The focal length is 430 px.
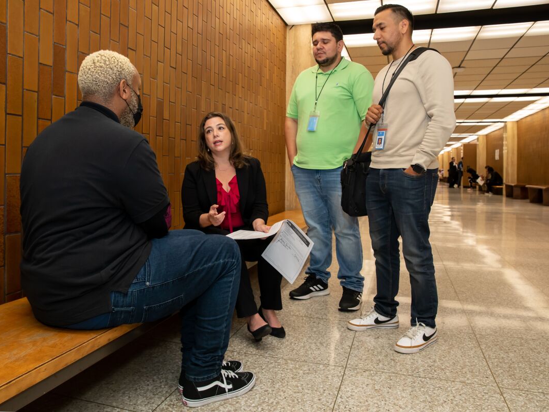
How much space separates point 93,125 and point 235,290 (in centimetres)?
71

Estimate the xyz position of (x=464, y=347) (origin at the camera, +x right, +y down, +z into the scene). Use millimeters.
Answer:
(883, 658, 2014)

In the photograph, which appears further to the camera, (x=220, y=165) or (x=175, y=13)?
(x=175, y=13)

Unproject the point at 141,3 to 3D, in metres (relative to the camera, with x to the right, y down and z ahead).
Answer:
(-0.78, -1.19, 2.51)

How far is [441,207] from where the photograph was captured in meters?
10.3

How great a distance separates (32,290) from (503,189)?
17.6 m

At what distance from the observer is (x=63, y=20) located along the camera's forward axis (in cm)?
191

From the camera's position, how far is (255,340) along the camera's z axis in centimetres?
196

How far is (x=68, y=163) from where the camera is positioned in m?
1.18

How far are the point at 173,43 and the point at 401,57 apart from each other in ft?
5.18

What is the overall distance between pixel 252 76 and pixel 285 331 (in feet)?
10.2

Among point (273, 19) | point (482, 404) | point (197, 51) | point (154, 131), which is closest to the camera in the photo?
point (482, 404)

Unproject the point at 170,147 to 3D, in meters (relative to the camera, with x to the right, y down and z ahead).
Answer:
(-0.69, -0.39, 2.84)

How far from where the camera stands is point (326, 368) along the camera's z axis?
1773 millimetres

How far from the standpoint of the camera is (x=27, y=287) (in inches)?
48.8

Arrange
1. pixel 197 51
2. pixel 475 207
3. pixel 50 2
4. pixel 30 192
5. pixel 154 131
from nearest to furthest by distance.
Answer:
pixel 30 192
pixel 50 2
pixel 154 131
pixel 197 51
pixel 475 207

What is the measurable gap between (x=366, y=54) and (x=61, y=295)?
7.56 meters

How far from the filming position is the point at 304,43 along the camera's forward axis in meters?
5.91

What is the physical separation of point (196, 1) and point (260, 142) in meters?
1.82

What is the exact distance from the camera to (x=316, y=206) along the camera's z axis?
109 inches

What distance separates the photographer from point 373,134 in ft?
7.08

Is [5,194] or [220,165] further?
[220,165]

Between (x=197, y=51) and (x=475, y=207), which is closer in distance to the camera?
(x=197, y=51)
